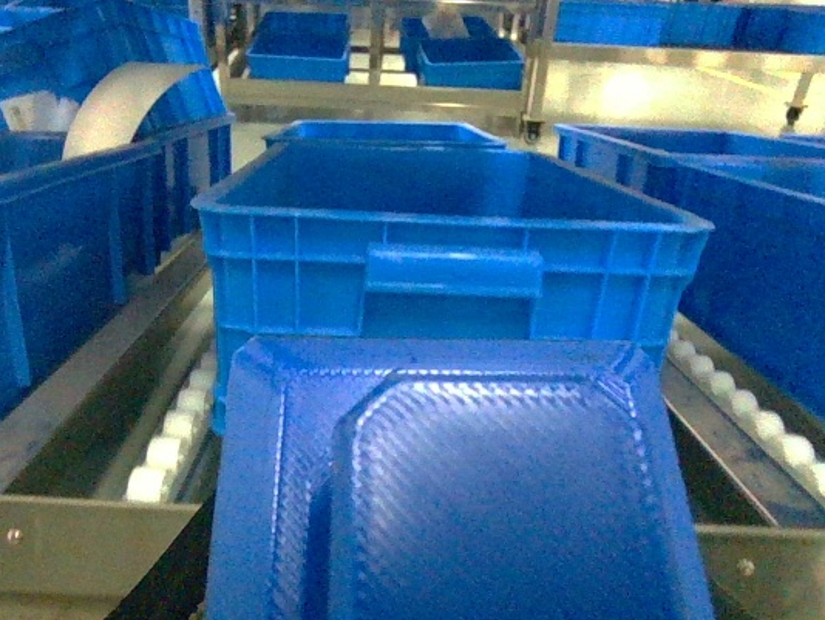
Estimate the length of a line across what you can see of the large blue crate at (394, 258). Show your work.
Actual size ≈ 29.7 cm
Opposite edges: (214, 274), (708, 231)
Size in the image = sqrt((708 - 214)^2 + (274 - 231)^2) = 496 px
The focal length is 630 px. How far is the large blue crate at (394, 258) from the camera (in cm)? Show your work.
Depth = focal length * actual size / size in the image = 630 * 29.7 / 496 = 37.7 cm
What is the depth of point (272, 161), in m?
0.64
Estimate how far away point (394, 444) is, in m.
0.07
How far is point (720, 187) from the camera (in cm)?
63.0
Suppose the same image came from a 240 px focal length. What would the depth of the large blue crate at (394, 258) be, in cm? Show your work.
Depth = focal length * actual size / size in the image = 240 * 29.7 / 496 = 14.4 cm
